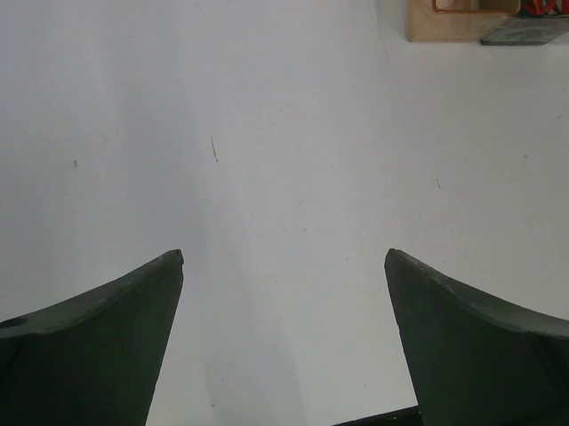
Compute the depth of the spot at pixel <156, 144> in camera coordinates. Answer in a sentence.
From where the picture was taken, the spot at pixel <156, 144> is about 35.0 cm away.
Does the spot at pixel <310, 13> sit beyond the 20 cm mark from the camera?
yep
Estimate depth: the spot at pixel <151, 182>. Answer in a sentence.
The scene depth at the spot at pixel <151, 182> is 35.1 cm.
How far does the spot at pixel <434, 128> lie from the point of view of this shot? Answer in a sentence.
The spot at pixel <434, 128> is at a depth of 37.0 cm.
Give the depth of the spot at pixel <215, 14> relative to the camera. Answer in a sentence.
The depth of the spot at pixel <215, 14> is 34.9 cm.
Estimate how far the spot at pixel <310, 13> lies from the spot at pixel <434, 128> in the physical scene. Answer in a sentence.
distance from the spot at pixel <434, 128> to the spot at pixel <310, 13> is roughly 17.7 cm
